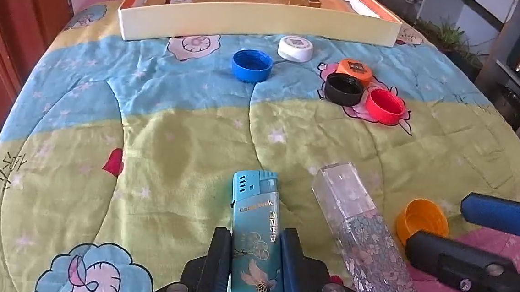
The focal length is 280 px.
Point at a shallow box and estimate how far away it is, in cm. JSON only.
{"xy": [254, 23], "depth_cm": 24.7}
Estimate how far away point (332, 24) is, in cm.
25.9
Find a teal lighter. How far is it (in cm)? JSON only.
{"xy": [255, 261], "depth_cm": 11.5}
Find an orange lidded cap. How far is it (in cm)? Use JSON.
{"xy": [354, 70], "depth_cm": 21.2}
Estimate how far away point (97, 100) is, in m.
0.176
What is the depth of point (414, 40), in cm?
32.1
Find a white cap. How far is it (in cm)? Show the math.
Pixel: (296, 48)
Opposite edges: (278, 44), (312, 53)
Apparent size = √((312 - 278)² + (53 - 44)²) = 35 px
True size ≈ 3.0 cm
Depth = focal length × true size / apparent size = 280 × 3.0 / 35 = 24.0 cm
